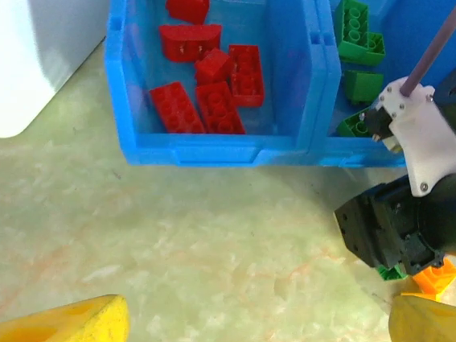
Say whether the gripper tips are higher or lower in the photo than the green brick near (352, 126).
In the photo, the gripper tips appear lower than the green brick near (352, 126).

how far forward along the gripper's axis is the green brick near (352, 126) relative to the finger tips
It's 252 millimeters.

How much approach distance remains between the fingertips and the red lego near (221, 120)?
About 226 millimeters, forward only.

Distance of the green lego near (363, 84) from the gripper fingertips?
The gap is 308 millimeters.

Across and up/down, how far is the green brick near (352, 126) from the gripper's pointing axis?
The gripper should go 95 millimeters right and 27 millimeters down.

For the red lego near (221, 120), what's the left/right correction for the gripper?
Best guess: 37 millimeters left.

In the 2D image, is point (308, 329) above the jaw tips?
No.

